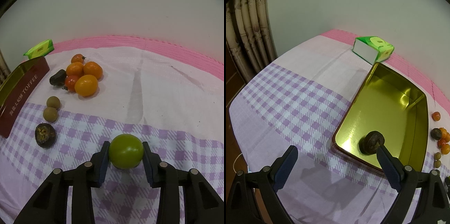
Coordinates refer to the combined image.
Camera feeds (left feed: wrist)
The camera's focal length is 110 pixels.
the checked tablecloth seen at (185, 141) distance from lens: 5.2 inches
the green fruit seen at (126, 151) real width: 1.4 inches
